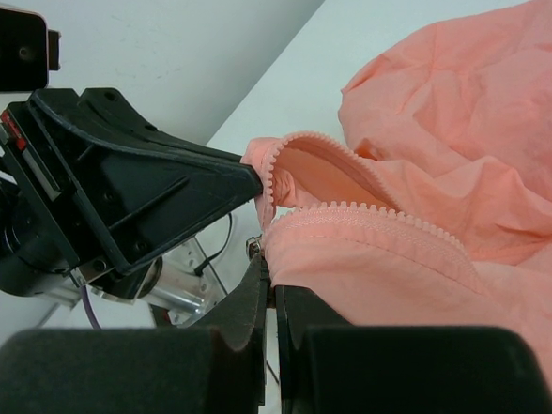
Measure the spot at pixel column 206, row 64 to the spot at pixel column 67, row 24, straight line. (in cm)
Around 24.6 centimeters.
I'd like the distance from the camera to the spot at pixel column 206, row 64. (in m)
Around 0.741 meters.
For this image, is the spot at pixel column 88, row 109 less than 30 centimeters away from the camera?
Yep.
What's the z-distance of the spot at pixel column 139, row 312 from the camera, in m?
Around 0.603 meters.
